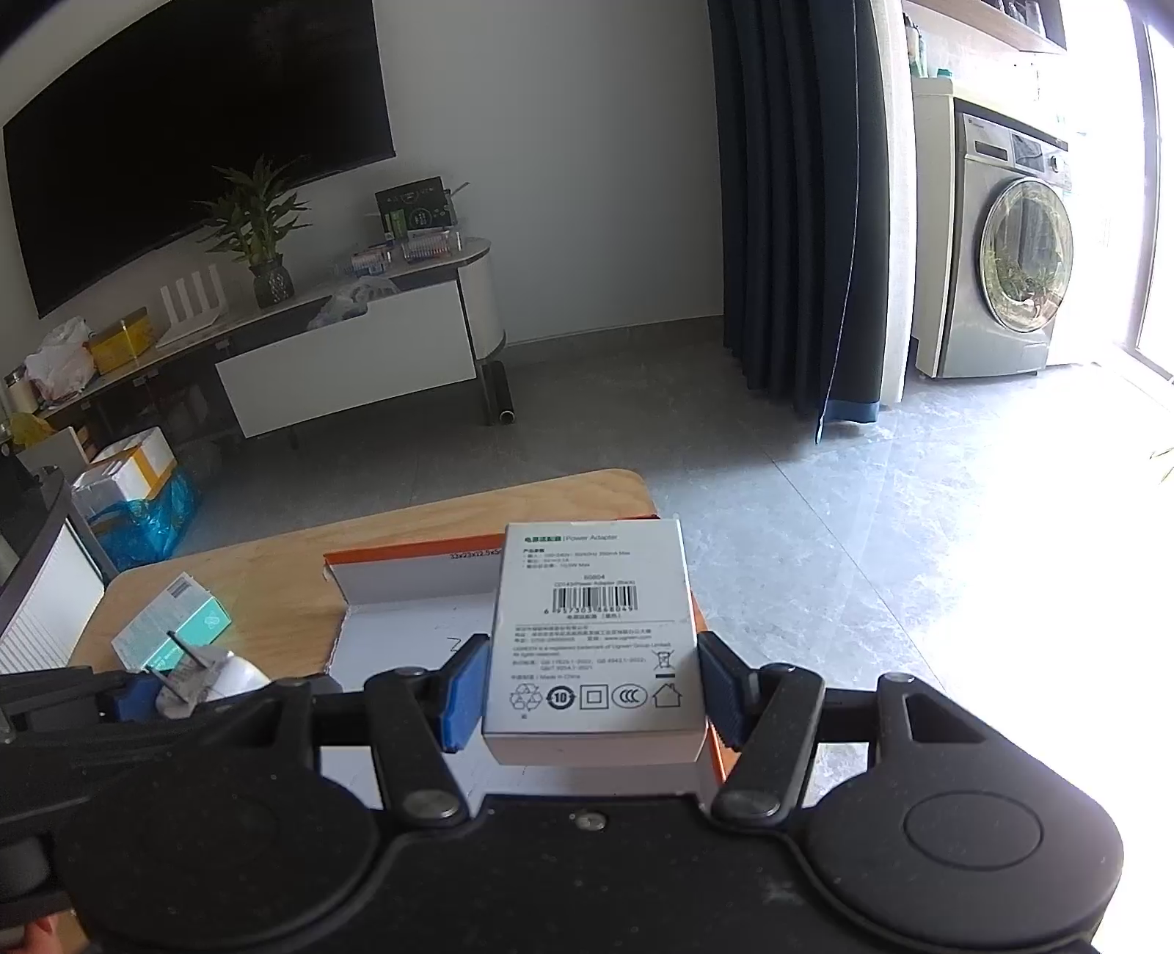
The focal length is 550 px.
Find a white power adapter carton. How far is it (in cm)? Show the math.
Position in the image: (593, 630)
Opposite edges: (491, 647), (696, 639)
Span in the image = sqrt((696 - 491)^2 + (647 - 639)^2) = 205 px
True span: about 5.0 cm
Distance from the camera = focal length * true span / span in the image = 550 * 5.0 / 205 = 13.4 cm
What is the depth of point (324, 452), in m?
1.36
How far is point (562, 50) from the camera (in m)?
1.06
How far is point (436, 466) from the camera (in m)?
1.24
